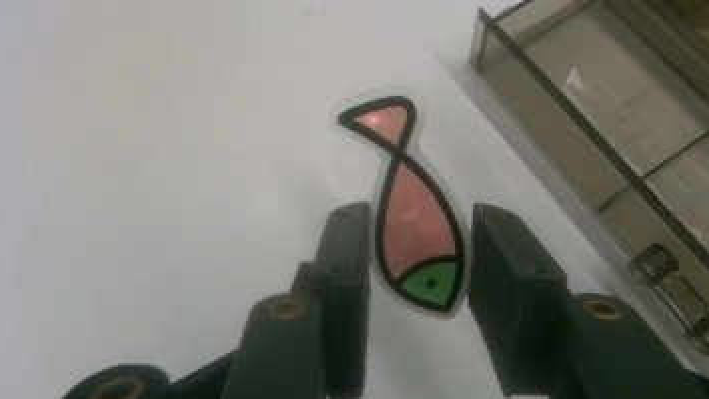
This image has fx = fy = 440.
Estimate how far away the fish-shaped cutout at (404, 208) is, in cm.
9.3
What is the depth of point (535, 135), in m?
0.167
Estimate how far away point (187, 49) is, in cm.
19.0
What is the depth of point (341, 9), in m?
0.194
